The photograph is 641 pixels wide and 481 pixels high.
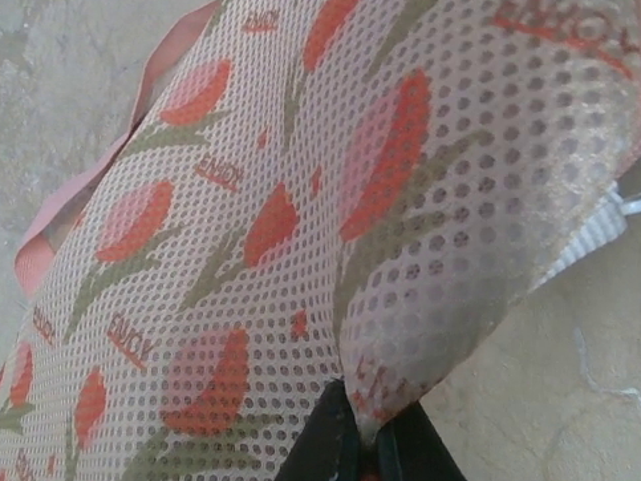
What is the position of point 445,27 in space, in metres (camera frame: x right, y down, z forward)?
(0.020, -0.034, 0.080)

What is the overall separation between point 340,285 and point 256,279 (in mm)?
44

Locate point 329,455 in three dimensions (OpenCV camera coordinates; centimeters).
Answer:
(0.1, 2.7, 6.7)

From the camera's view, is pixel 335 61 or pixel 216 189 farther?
pixel 216 189

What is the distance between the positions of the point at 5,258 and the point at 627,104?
0.303 metres

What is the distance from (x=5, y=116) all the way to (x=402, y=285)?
0.316 metres

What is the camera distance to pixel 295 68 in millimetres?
124

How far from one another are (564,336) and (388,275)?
0.117 meters

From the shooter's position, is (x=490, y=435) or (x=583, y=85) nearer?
(x=583, y=85)

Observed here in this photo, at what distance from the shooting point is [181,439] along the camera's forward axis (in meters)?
0.115

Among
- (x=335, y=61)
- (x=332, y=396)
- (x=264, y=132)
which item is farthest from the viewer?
(x=264, y=132)

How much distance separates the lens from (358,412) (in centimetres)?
7.3

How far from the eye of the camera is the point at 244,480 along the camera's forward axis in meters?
0.105

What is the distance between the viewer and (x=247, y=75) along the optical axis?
0.478ft

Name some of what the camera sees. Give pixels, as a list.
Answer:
- mesh (373, 145)

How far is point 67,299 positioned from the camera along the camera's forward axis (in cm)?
16.6

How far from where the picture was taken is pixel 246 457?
0.106 m

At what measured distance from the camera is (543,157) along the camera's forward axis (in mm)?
64
